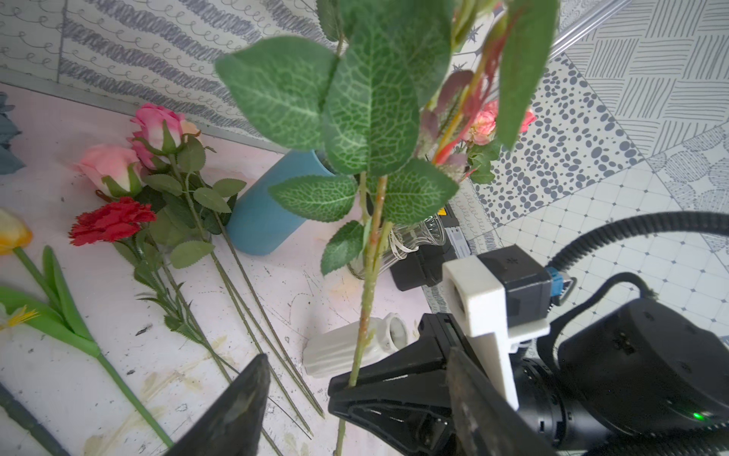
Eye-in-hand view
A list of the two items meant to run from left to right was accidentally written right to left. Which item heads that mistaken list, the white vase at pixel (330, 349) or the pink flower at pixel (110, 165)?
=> the white vase
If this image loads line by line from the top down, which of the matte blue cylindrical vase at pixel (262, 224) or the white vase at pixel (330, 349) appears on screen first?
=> the matte blue cylindrical vase
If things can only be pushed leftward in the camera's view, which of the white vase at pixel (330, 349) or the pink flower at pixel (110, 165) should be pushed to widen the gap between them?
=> the pink flower
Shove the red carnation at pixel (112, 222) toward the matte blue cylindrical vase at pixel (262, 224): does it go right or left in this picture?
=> right
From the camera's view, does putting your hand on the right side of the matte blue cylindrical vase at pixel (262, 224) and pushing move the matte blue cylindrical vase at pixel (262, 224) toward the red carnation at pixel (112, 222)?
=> yes
